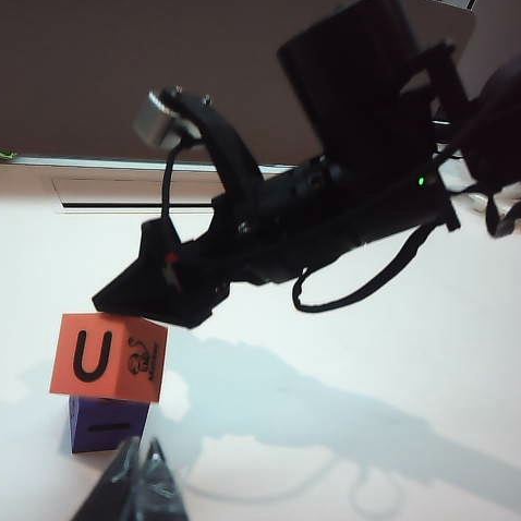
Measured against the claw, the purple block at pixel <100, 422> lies left.
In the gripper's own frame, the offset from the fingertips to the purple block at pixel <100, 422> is 0.058 m to the left, 0.196 m down and 0.191 m forward.
